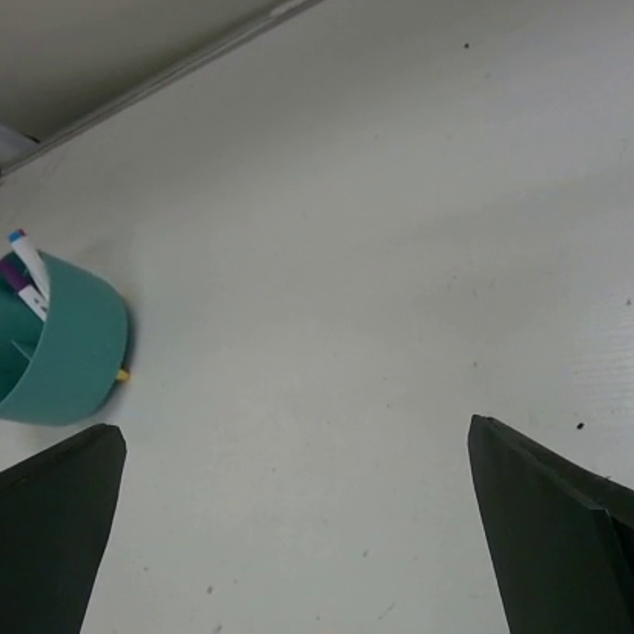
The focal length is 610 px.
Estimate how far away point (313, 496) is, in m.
0.394
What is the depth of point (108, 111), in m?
0.708
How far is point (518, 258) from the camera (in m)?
0.355
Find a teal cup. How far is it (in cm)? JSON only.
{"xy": [48, 390], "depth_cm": 47.7}
